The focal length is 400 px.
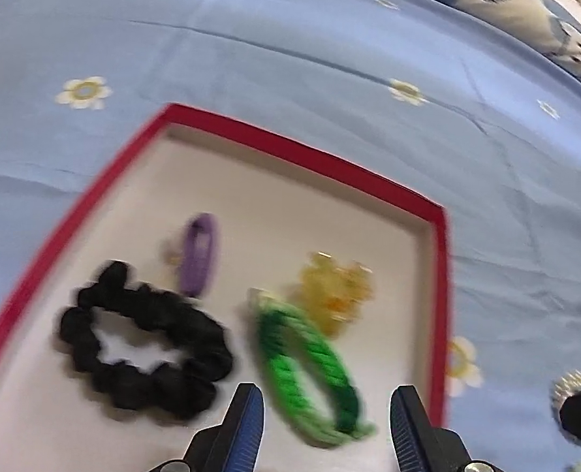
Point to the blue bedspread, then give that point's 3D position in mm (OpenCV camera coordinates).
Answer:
[280,61], at (-13, -177, 381)

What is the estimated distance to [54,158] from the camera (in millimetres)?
241

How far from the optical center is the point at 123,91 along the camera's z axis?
29.9cm

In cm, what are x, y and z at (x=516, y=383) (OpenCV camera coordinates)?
(15.2, 9.5, 22.6)

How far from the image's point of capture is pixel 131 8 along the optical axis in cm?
39.0

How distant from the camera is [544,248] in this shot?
1.060 ft

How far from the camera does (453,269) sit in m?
0.276

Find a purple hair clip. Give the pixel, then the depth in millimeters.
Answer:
(198, 254), 207 millimeters

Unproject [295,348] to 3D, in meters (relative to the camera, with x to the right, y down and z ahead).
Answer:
(0.002, 0.057, 0.201)

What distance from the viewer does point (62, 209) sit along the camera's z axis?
0.718ft

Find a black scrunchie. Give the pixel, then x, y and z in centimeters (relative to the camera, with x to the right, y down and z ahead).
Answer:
[143,348], at (-7.3, 5.3, 18.2)

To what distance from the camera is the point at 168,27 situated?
1.235 ft

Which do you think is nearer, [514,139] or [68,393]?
[68,393]

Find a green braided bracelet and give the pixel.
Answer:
(313,380)

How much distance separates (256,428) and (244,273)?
5.00 inches

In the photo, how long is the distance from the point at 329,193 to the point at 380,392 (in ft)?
0.471

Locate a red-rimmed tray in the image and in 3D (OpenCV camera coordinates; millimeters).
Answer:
(435,283), at (92, 28, 242)

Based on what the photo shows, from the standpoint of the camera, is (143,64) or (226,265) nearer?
(226,265)

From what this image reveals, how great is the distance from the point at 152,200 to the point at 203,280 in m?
0.075

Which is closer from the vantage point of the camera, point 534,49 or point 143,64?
point 143,64

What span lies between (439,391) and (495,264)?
150 mm

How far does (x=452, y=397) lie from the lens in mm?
209
